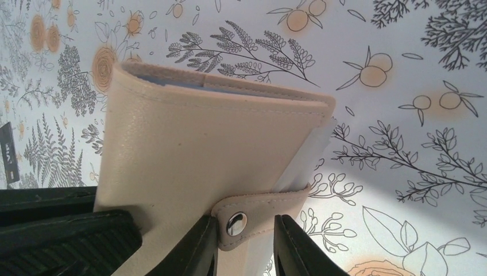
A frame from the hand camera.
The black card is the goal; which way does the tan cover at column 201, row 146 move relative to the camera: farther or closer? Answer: farther
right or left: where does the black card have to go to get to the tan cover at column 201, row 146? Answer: right
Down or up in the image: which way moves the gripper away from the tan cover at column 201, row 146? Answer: down
